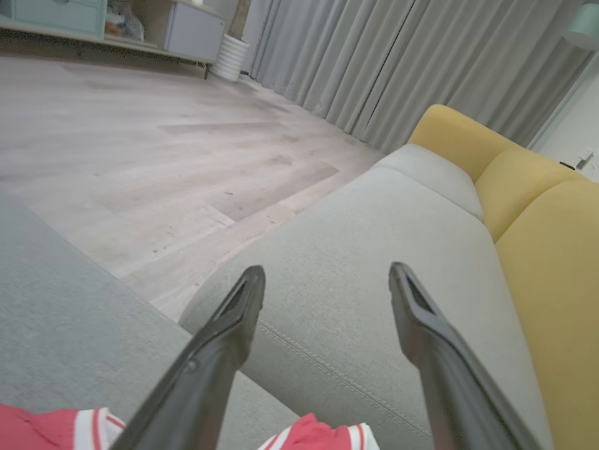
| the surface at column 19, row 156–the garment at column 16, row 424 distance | 1132 millimeters |
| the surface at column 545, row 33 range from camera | 2425 millimeters |
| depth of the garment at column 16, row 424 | 167 millimeters |
